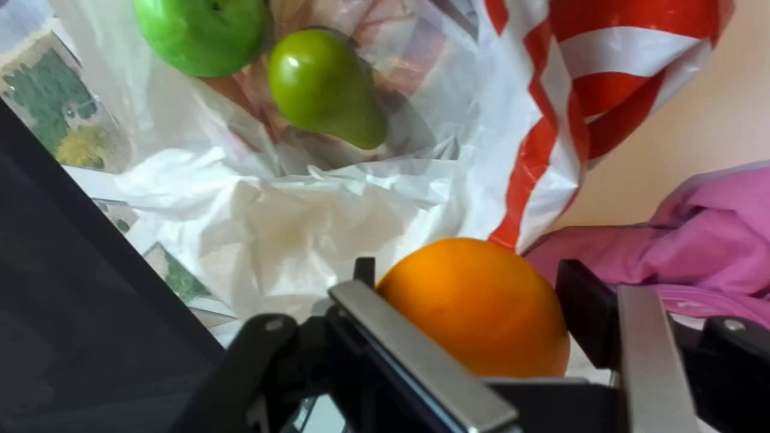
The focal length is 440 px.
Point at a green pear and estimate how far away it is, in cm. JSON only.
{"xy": [325, 86], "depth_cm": 27.9}
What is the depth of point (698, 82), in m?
0.267
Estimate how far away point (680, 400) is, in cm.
7.8
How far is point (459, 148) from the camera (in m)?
0.335
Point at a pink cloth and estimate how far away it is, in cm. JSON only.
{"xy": [716, 234], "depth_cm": 28.3}
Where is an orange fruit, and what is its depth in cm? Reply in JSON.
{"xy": [474, 313], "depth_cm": 13.6}
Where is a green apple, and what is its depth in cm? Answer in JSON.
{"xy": [202, 33], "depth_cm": 26.2}
